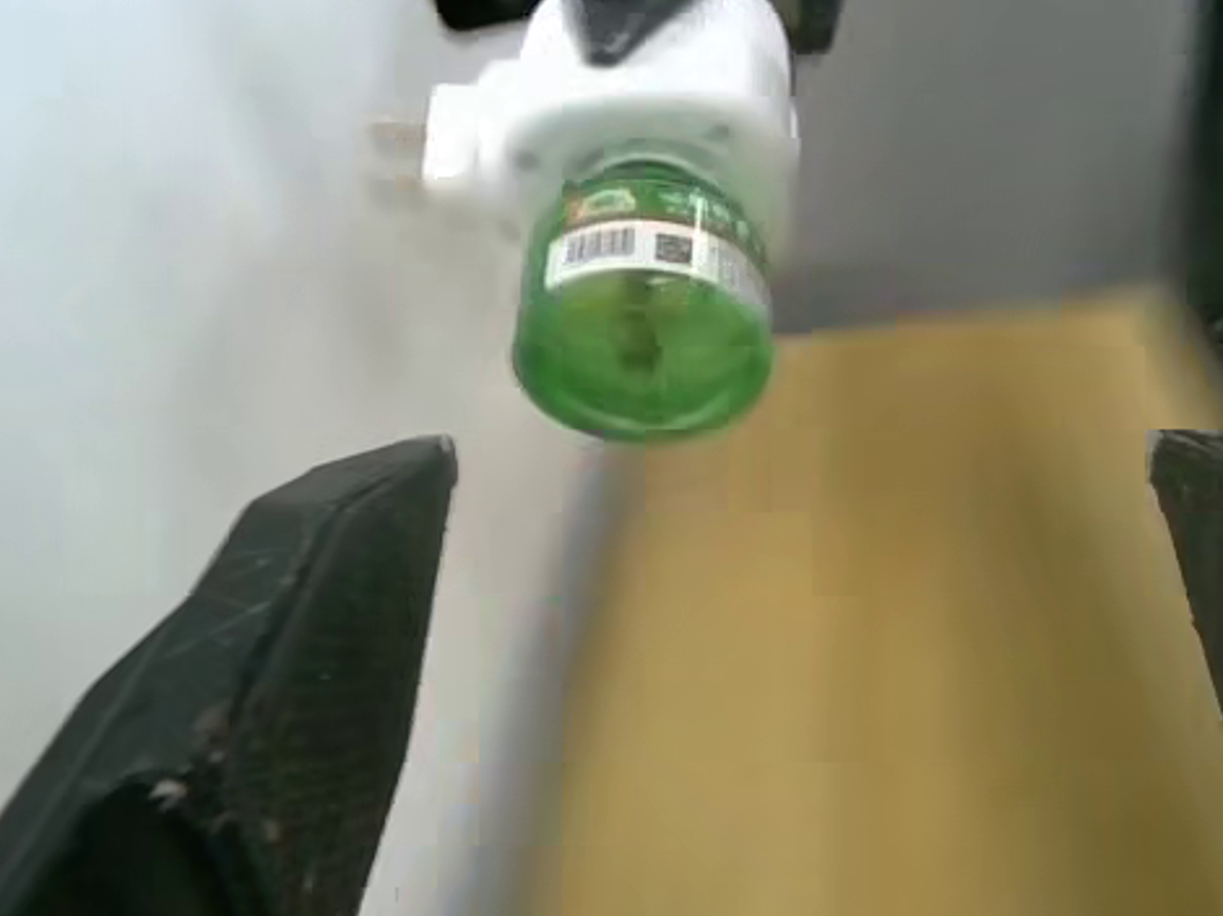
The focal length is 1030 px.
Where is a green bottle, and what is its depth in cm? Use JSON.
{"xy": [644, 342], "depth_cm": 14.8}
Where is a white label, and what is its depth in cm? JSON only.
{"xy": [685, 251], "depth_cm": 13.9}
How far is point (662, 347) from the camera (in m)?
0.148
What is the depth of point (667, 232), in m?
0.140
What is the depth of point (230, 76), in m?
0.334
